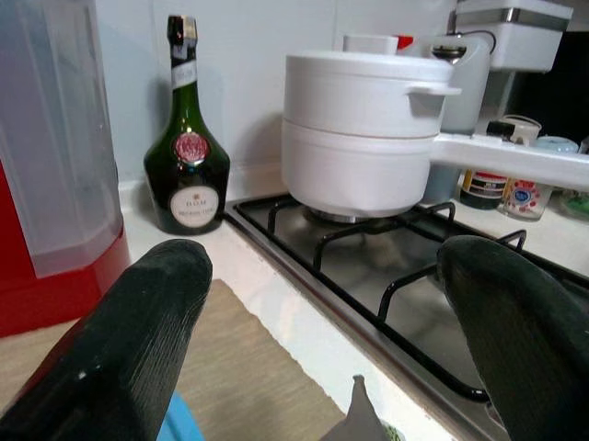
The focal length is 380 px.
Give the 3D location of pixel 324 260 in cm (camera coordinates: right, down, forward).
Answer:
(3.2, 4.5, 41.7)

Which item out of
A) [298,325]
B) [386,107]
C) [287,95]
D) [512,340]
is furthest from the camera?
[287,95]

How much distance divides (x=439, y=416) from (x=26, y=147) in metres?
0.334

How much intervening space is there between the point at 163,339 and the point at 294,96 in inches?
15.35

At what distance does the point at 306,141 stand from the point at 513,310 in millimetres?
370

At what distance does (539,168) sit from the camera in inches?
15.69

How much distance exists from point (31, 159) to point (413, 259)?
0.371 metres

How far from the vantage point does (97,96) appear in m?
0.300

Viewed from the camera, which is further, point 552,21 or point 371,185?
point 552,21

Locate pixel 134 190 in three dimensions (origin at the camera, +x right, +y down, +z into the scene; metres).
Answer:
(-0.221, -0.041, 0.511)

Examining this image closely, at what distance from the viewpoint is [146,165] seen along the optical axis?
43.8cm

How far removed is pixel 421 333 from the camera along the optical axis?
31.4cm

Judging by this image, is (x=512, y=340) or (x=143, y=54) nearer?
(x=512, y=340)

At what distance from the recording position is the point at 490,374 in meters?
0.079

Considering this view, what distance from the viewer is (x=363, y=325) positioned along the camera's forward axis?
31.8 cm

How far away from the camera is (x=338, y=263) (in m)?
0.413

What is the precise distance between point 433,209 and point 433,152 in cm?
11.7

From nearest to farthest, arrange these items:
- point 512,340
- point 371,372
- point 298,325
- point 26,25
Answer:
point 512,340 → point 26,25 → point 371,372 → point 298,325

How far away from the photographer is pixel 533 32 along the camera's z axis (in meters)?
0.697

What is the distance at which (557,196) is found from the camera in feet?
2.343

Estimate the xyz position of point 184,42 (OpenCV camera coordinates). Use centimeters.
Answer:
(-11.9, -19.1, 39.8)

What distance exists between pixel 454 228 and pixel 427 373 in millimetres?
299
